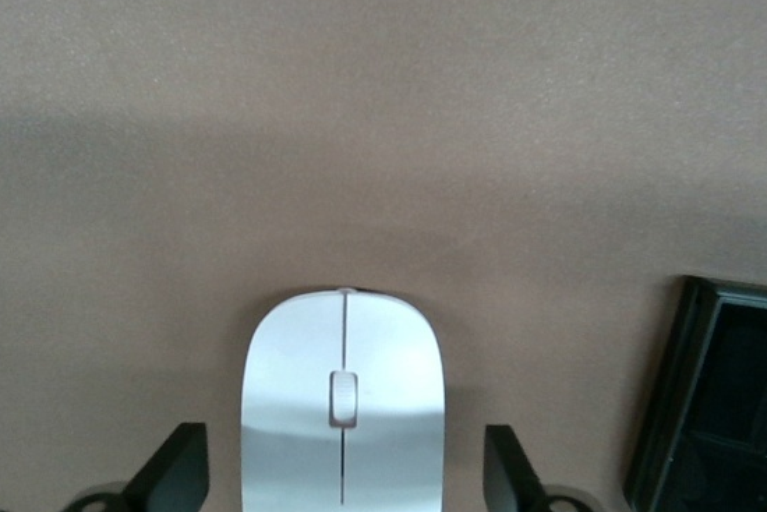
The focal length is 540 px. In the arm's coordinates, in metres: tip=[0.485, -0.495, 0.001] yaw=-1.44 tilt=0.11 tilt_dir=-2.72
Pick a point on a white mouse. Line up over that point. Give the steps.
White mouse: pixel (342, 437)
Going straight down, the gripper lands at: (345, 465)
Error right in the picture ≈ 0.000 m
Error up in the picture ≈ 0.018 m
Picture right, in the arm's axes = (cos(yaw), sin(yaw)) = (cos(-1.44), sin(-1.44)) = (0.130, -0.991)
Picture up, in the arm's axes = (-sin(yaw), cos(yaw)) = (0.991, 0.130)
Move = error right × picture right + error up × picture up = 0.000 × (0.130, -0.991) + 0.018 × (0.991, 0.130) = (0.018, 0.002) m
New position = tip + move = (0.485, -0.495) + (0.018, 0.002) = (0.503, -0.493) m
Length of the move = √(0.018² + 0.002²) = 0.018 m
Lined up before the move (within 0.02 m)? 0.018 < 0.02, so yes
